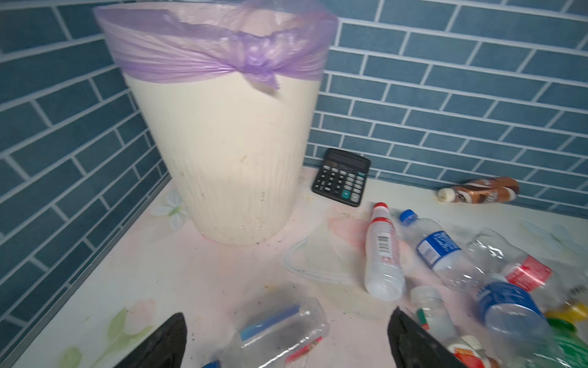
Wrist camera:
Input: Imagine the robot picked up the calculator and placed it at the red-capped white bottle at (384,281). Would it have moved the object closer to the camera or farther from the camera?
Output: Closer
Input: To place the blue-capped bottle at (456,269) at the calculator, which direction across the image would it travel, left or right?
Output: Left
Input: what side of the gripper is the red-capped white bottle at (384,281) on, horizontally speaking, in this image?
Output: Right
Input: quick one: in the image, would the blue-capped bottle at (456,269) go down or up to get to the calculator?
Output: Up
Input: relative to the camera, is the calculator farther or closer than the blue-capped bottle at (456,269)?
Output: Farther
